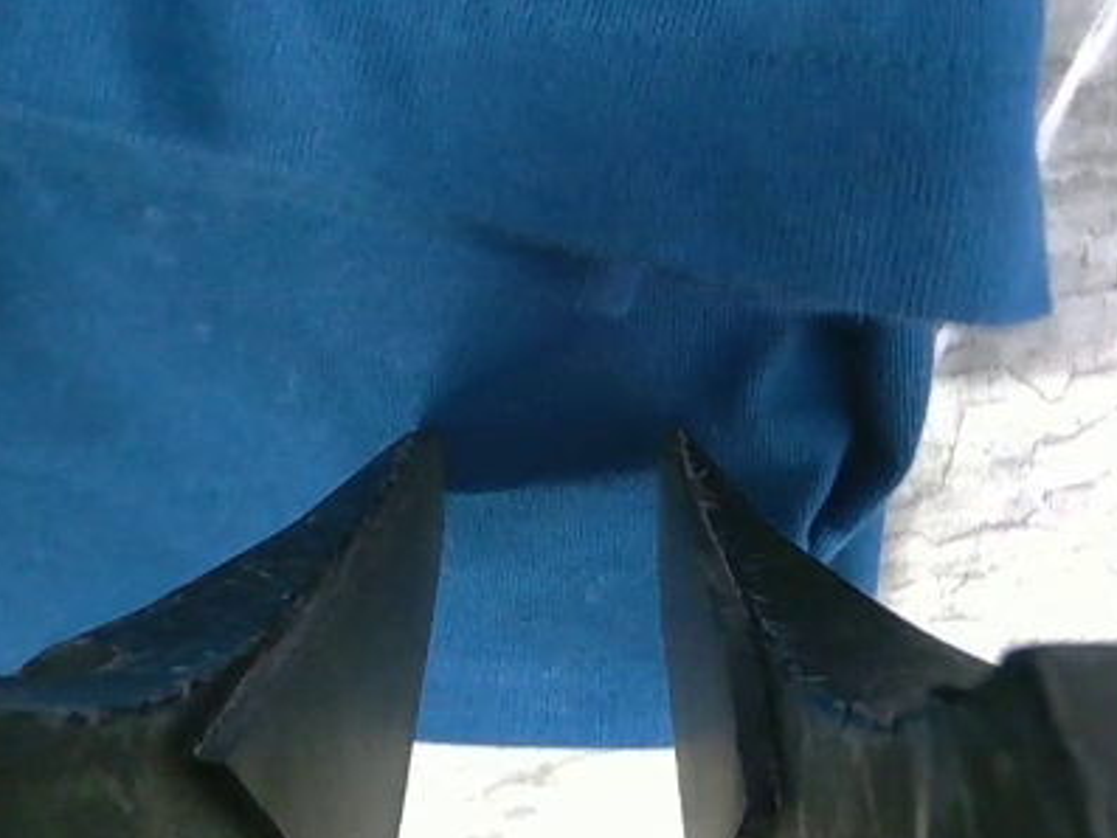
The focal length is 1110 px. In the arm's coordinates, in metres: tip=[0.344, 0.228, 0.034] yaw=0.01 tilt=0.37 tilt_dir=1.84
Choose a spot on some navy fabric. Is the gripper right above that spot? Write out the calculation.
Navy fabric: at (215, 68)
Going straight down, the gripper lands at: (548, 450)
Gap right in the image ≈ -0.029 m
Gap up in the image ≈ 0.058 m
Image right, in the arm's axes = (cos(yaw), sin(yaw)) = (cos(0.01), sin(0.01)) = (1.000, 0.010)
Image up, in the arm's axes = (-sin(yaw), cos(yaw)) = (-0.010, 1.000)
Move = gap right × image right + gap up × image up = -0.029 × (1.000, 0.010) + 0.058 × (-0.010, 1.000) = (-0.030, 0.058) m
Goal = tip + move = (0.344, 0.228) + (-0.030, 0.058) = (0.314, 0.286) m
Distance to move = √((-0.030)² + 0.058²) = 0.065 m
Lined up (within 0.02 m)? 0.065 ≥ 0.02, so no
